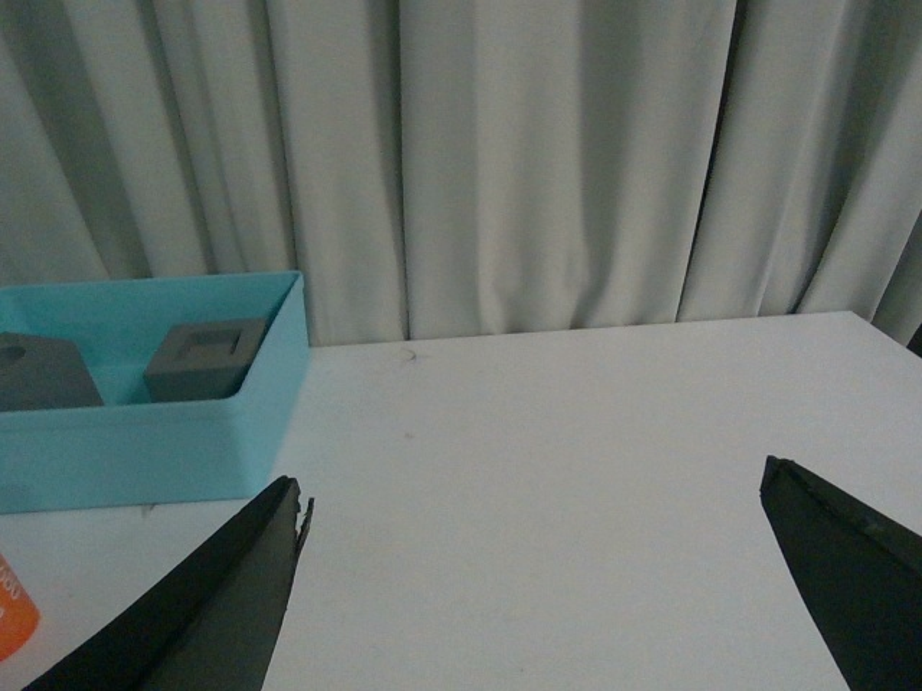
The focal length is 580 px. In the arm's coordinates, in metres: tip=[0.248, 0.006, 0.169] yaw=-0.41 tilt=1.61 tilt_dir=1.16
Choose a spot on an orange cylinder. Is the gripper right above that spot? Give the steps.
Orange cylinder: at (23, 615)
Where the gripper would land: below the picture
Error right in the picture ≈ -0.290 m
Error up in the picture ≈ 0.158 m
Picture right, in the arm's axes = (cos(yaw), sin(yaw)) = (cos(-0.41), sin(-0.41)) = (0.917, -0.399)
Picture up, in the arm's axes = (-sin(yaw), cos(yaw)) = (0.399, 0.917)
Move = error right · picture right + error up · picture up = -0.290 · (0.917, -0.399) + 0.158 · (0.399, 0.917) = (-0.203, 0.261) m
New position = tip + move = (0.248, 0.006) + (-0.203, 0.261) = (0.045, 0.267) m
Distance to move = √((-0.203)² + 0.261²) = 0.331 m
Lined up (within 0.02 m)? 0.331 ≥ 0.02, so no
